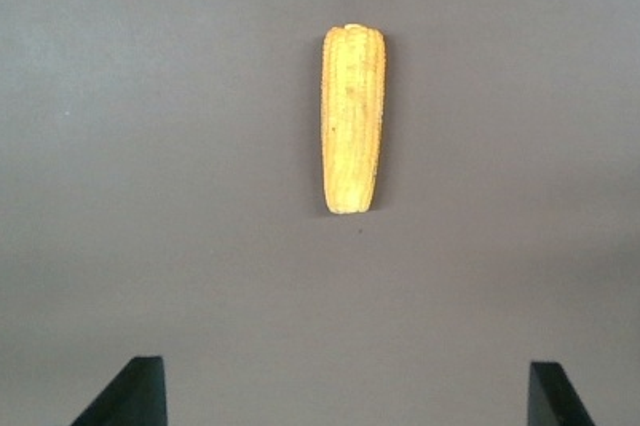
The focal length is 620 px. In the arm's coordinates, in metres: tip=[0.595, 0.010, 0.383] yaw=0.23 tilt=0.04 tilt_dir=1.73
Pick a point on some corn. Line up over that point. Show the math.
Corn: at (355, 48)
Going straight down, the gripper lands at: (376, 185)
Error right in the picture ≈ -0.014 m
Error up in the picture ≈ 0.115 m
Picture right, in the arm's axes = (cos(yaw), sin(yaw)) = (cos(0.23), sin(0.23)) = (0.974, 0.228)
Picture up, in the arm's axes = (-sin(yaw), cos(yaw)) = (-0.228, 0.974)
Move = error right × picture right + error up × picture up = -0.014 × (0.974, 0.228) + 0.115 × (-0.228, 0.974) = (-0.040, 0.109) m
Goal = tip + move = (0.595, 0.010) + (-0.040, 0.109) = (0.555, 0.119) m
Length of the move = √((-0.040)² + 0.109²) = 0.116 m
Lined up to begin with (within 0.02 m)? 0.116 ≥ 0.02, so no
